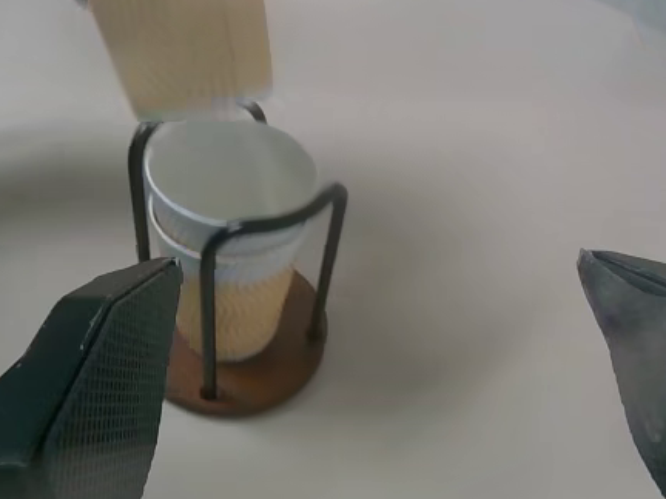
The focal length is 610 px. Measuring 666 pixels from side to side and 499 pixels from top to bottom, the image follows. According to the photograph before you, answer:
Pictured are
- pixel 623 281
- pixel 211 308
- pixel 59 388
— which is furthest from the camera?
pixel 211 308

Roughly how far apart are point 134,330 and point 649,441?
0.071m

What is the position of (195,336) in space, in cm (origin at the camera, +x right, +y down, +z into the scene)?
(-6.7, 4.2, 29.7)

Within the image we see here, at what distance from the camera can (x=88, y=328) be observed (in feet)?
0.232

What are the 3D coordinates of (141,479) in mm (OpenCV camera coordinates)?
(-26, 31, 82)

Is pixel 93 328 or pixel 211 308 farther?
pixel 211 308

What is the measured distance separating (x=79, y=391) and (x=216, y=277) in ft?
0.612

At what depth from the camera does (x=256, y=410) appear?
0.297 metres

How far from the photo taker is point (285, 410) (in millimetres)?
302

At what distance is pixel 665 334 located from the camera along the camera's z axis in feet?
0.260

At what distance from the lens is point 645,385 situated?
0.084 m

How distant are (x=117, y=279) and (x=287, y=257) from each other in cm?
18.0

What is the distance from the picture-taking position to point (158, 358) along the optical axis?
0.090 meters

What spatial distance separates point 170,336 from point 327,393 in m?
0.225

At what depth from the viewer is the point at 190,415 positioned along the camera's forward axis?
293mm

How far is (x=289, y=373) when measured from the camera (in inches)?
12.33

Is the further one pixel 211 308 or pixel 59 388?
pixel 211 308

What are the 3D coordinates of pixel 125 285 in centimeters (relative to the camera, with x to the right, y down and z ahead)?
(-2.8, 0.5, 8.1)

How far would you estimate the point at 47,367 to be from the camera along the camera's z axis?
0.066 m

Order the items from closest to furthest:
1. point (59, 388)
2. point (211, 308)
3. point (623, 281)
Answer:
point (59, 388) < point (623, 281) < point (211, 308)

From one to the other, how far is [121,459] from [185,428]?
0.225 metres

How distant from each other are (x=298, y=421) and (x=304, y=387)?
19 millimetres
